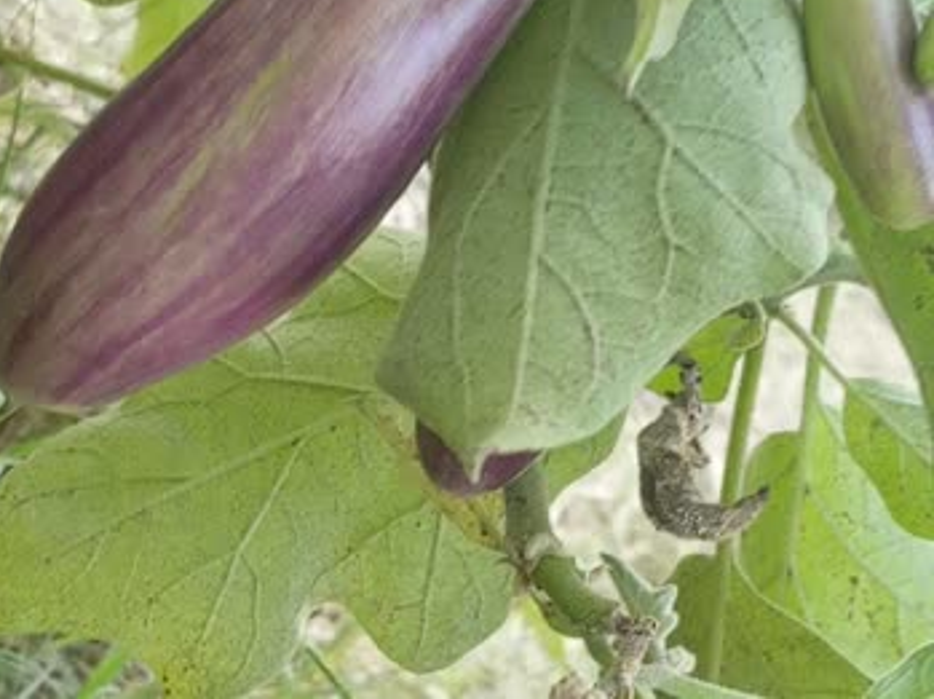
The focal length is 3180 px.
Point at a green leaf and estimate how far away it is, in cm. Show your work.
Position in the image: (715, 352)
Endpoints: (662, 395), (764, 312)
Span in the image = √((764 - 662)² + (395 - 312)²) = 132 px
Physical span ≈ 4.8 cm
Depth = focal length × physical span / span in the image = 3180 × 4.8 / 132 = 115.6 cm
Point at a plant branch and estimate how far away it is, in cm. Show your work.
Position in the image: (729, 496)
Endpoints: (707, 678), (756, 346)
Span in the image = √((756 - 707)² + (678 - 346)²) = 336 px
Physical span ≈ 12.3 cm
Depth = focal length × physical span / span in the image = 3180 × 12.3 / 336 = 116.4 cm
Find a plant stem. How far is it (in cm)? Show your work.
Position in the image: (804, 424)
Endpoints: (785, 579), (822, 287)
Span in the image = √((822 - 785)² + (579 - 287)²) = 294 px
Physical span ≈ 11.1 cm
Depth = focal length × physical span / span in the image = 3180 × 11.1 / 294 = 120.1 cm
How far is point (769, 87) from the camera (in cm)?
88.0
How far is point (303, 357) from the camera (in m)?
1.09
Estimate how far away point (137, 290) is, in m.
0.85
